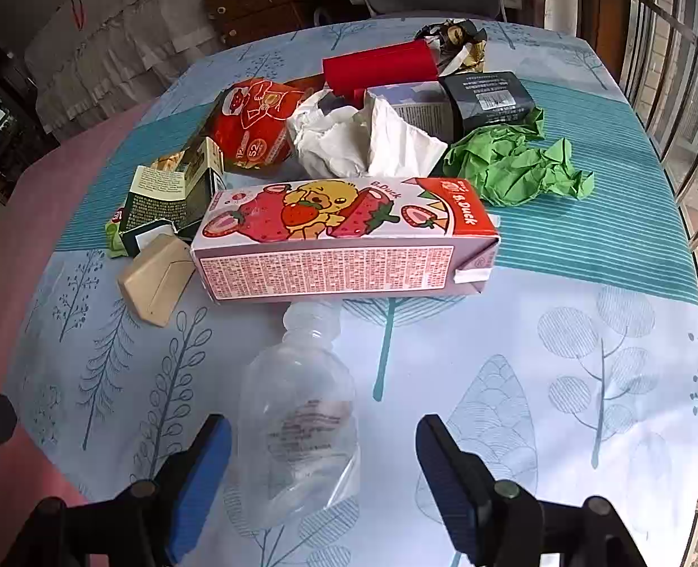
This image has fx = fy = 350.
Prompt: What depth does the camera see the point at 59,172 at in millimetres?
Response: ~879 mm

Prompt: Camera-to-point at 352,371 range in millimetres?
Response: ~173 mm

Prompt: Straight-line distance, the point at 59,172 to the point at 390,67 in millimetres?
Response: ~1275 mm

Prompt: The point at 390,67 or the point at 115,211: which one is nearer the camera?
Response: The point at 390,67

